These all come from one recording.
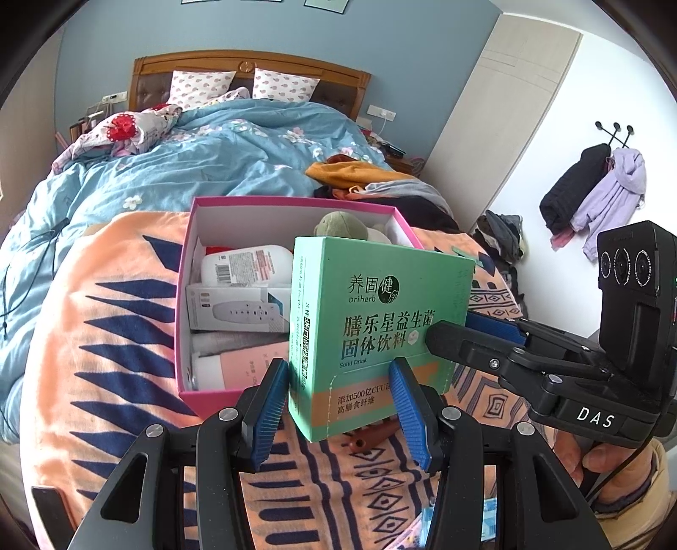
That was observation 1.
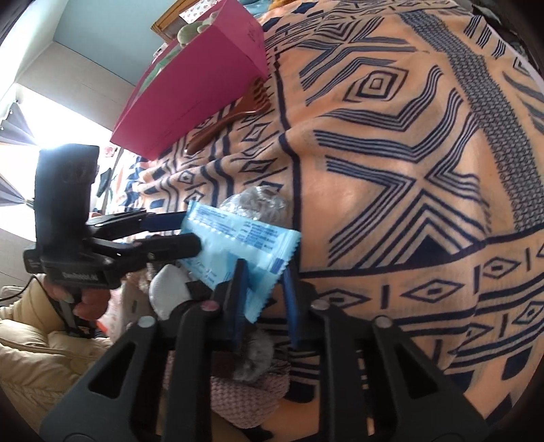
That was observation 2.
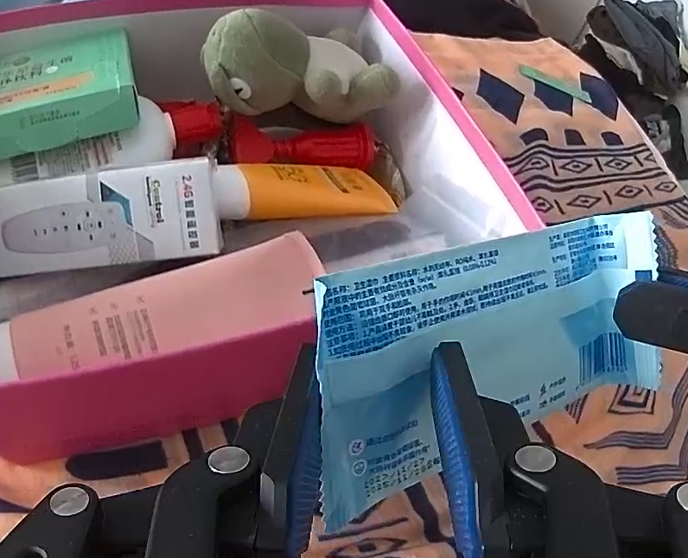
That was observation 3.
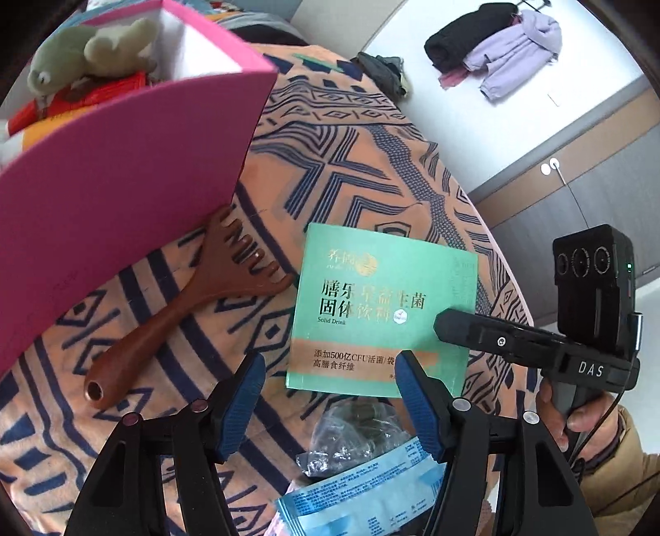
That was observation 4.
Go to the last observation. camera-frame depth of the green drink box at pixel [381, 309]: 14.2 centimetres
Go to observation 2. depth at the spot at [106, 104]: 178.1 centimetres
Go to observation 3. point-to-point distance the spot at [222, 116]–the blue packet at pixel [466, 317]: 25.7 centimetres
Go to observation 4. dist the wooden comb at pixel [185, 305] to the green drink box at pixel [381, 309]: 10.9 centimetres
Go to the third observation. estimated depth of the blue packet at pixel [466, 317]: 13.2 centimetres
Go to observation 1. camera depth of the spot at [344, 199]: 78.5 centimetres
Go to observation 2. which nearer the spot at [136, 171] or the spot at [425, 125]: The spot at [425, 125]
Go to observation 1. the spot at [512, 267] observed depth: 143.8 centimetres
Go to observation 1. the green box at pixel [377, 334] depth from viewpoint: 11.1 centimetres
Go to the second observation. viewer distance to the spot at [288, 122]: 19.2 centimetres
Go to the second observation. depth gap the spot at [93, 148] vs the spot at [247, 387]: 4.7 centimetres
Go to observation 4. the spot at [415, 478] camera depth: 12.5 centimetres
